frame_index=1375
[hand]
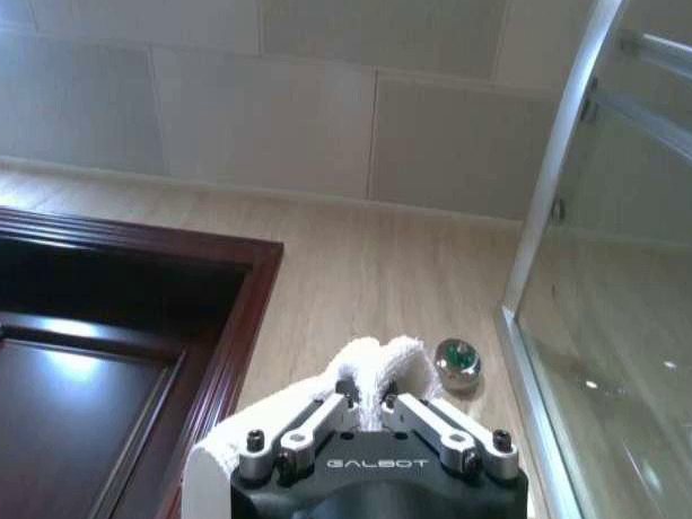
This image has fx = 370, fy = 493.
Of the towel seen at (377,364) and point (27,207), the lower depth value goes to the towel seen at (377,364).
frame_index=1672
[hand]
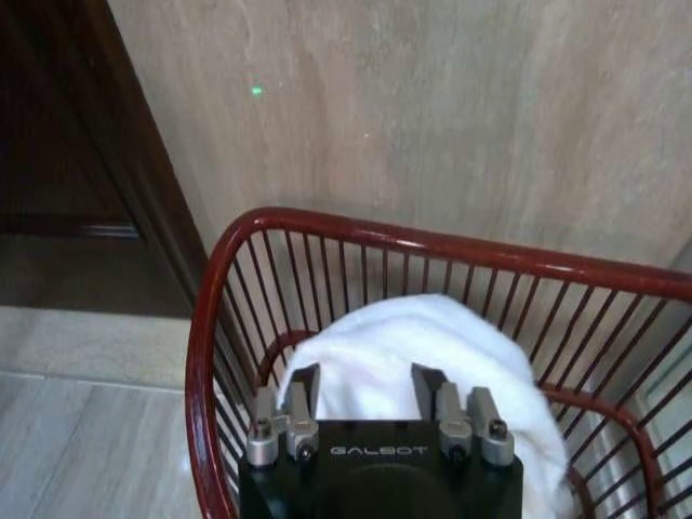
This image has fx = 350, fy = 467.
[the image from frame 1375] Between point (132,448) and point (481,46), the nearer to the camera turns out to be point (132,448).
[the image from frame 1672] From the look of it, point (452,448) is 13.4cm from the camera.
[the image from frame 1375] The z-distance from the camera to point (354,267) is 92.8cm.
